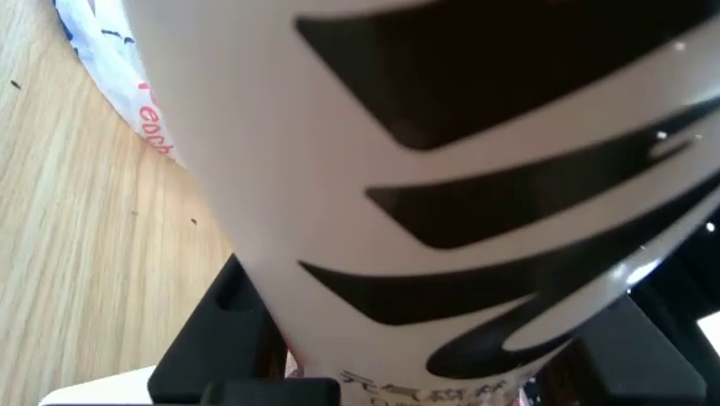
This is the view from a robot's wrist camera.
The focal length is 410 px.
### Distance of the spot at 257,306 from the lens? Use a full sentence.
The camera sees the spot at 257,306 at a depth of 83 mm.

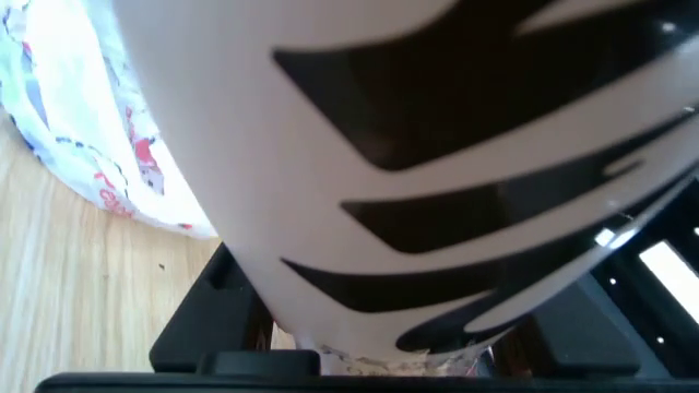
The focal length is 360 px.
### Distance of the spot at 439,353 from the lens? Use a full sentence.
The camera sees the spot at 439,353 at a depth of 74 mm.

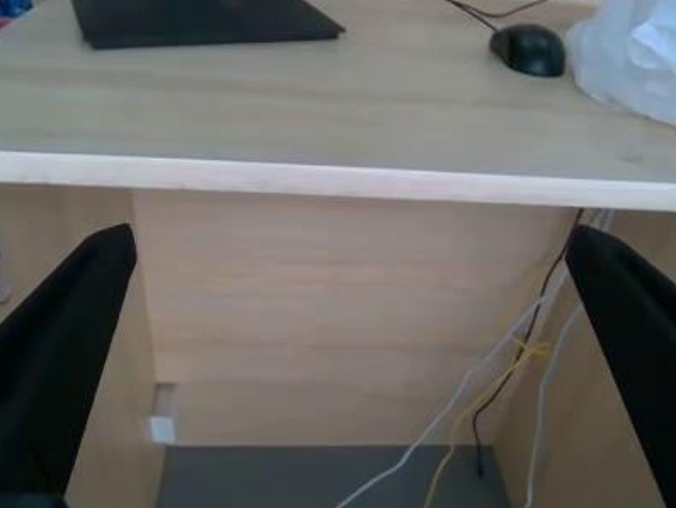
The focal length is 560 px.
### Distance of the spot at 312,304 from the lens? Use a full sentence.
The camera sees the spot at 312,304 at a depth of 944 mm.

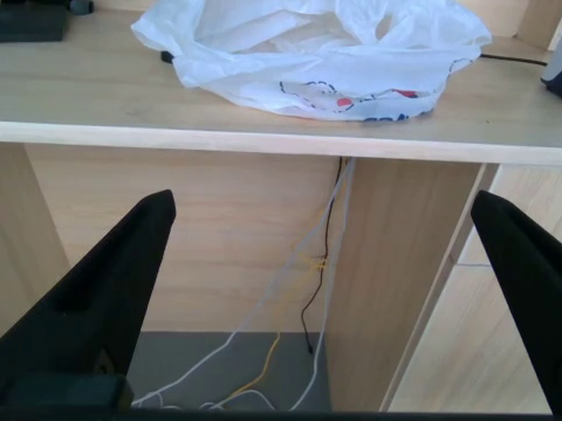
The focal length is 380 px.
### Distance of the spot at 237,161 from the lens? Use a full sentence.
The camera sees the spot at 237,161 at a depth of 838 mm.

